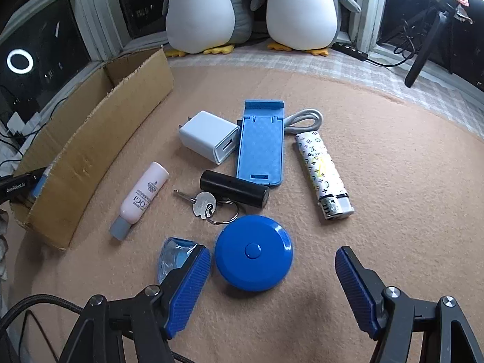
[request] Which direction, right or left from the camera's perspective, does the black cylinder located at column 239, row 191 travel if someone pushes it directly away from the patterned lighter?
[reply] Left.
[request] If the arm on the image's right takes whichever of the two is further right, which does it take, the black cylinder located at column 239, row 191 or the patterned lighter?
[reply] The patterned lighter.
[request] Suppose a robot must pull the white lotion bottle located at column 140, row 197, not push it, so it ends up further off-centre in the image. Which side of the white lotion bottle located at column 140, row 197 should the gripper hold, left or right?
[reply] Left.
